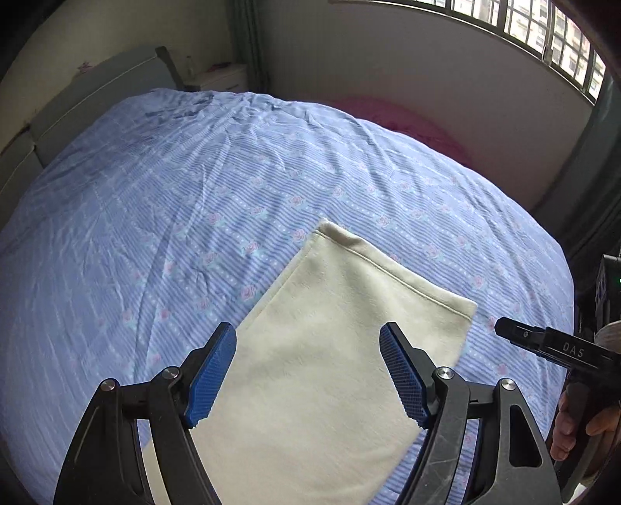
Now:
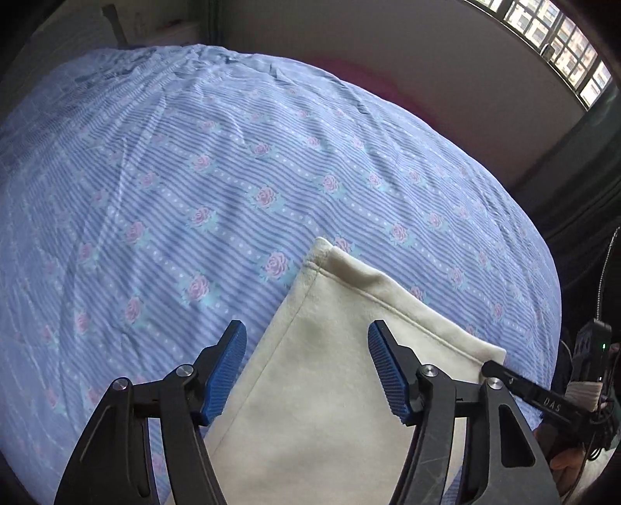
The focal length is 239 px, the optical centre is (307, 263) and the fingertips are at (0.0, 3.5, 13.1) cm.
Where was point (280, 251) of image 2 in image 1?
[302, 228]
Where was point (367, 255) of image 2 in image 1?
[359, 233]
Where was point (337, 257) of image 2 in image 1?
[331, 227]
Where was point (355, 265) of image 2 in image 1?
[342, 232]
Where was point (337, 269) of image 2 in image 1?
[330, 234]
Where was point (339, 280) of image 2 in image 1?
[332, 240]
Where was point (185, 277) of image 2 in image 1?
[245, 241]
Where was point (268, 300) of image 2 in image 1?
[291, 252]
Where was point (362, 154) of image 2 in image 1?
[364, 173]
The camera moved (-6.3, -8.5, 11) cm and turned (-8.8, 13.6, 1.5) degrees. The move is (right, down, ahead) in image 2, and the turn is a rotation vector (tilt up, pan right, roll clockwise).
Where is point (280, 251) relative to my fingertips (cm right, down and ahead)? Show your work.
In image 1: (302, 228)
Lens distortion: small
With the camera's turn undone = (302, 228) rotated by (8.8, -13.6, -1.5) degrees = (241, 188)
Disparity in y = 188 - 251 = -63 px
Pixels from centre = 188 - 263 = -75 px
Depth = (focal length · move down - pixels from centre · move ahead) / disparity = (239 · (-8.5) - (-75) · 11) / (-63) = (-2031.5 - (-825)) / (-63) = -1206.5 / (-63) = 19.2 cm
Right of the camera = (x - centre x) · depth / focal length = (280 - 307) · 19.2 / 239 = -2.2 cm
Down from the camera = (y - centre y) · depth / focal length = (251 - 263) · 19.2 / 239 = -1.0 cm
Offset = (right, down, depth) - fingertips = (-2.2, -1.0, 19.2) - (0.0, 3.5, 13.1) = (-2.2, -4.5, 6.1) cm
Between the fingers? no
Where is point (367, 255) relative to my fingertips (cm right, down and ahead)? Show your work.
In image 1: (359, 233)
Lens distortion: small
With the camera's turn undone = (359, 233) rotated by (8.8, -13.6, -1.5) degrees = (301, 195)
Disparity in x = 301 - 367 = -66 px
Pixels from centre = 301 - 307 = -6 px
Depth = (focal length · move right - pixels from centre · move ahead) / disparity = (239 · (-6.3) - (-6) · 11) / (-66) = (-1505.7 - (-66)) / (-66) = -1439.7 / (-66) = 21.8 cm
Right of the camera = (x - centre x) · depth / focal length = (367 - 307) · 21.8 / 239 = 5.5 cm
Down from the camera = (y - centre y) · depth / focal length = (255 - 263) · 21.8 / 239 = -0.7 cm
Offset = (right, down, depth) - fingertips = (5.5, -0.7, 21.8) - (0.0, 3.5, 13.1) = (5.5, -4.2, 8.7) cm
Between the fingers? no
